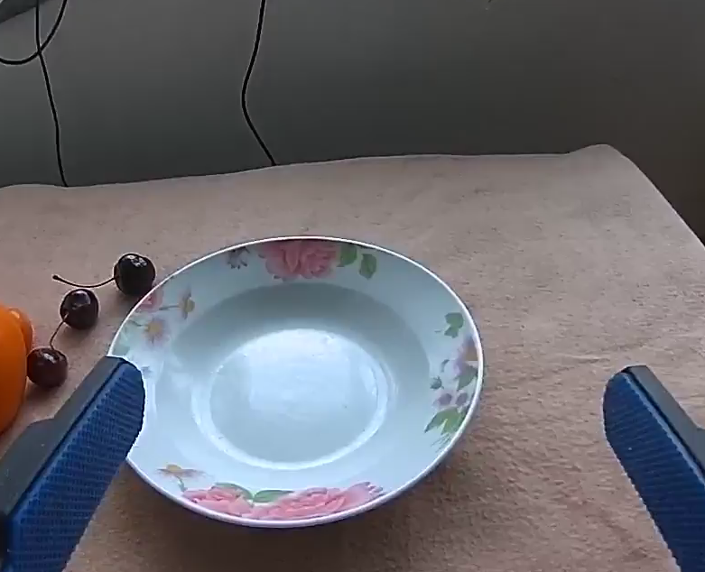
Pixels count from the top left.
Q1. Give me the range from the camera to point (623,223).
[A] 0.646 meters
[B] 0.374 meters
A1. [B] 0.374 meters

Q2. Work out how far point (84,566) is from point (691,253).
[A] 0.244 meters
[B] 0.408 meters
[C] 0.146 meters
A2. [B] 0.408 meters

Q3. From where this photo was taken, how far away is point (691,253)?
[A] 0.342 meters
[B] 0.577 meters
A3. [A] 0.342 meters

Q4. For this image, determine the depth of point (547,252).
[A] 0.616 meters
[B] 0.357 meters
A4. [B] 0.357 meters

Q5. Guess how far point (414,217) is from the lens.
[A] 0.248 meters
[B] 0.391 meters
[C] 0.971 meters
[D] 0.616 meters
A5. [B] 0.391 meters

